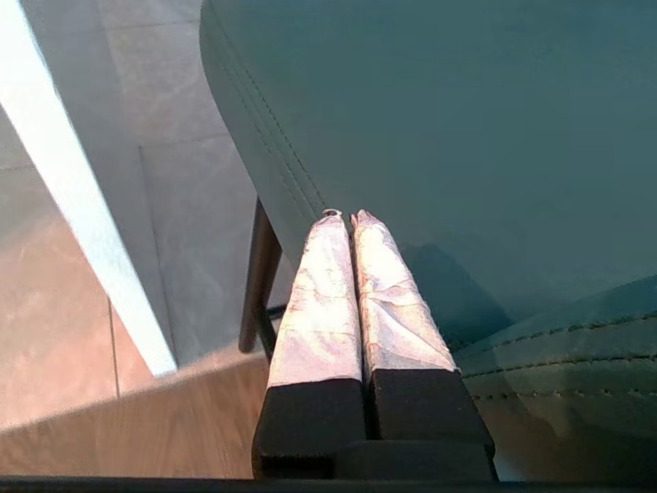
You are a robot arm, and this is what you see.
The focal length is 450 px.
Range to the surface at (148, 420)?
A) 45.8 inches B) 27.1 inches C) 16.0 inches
B
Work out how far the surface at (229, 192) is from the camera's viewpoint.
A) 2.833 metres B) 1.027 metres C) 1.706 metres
B
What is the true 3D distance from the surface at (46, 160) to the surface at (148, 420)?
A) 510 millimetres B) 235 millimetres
A
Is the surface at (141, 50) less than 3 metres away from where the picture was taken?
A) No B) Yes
B
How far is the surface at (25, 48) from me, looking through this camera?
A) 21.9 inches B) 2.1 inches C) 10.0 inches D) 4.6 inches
C
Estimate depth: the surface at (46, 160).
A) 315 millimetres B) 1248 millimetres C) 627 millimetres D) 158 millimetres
A
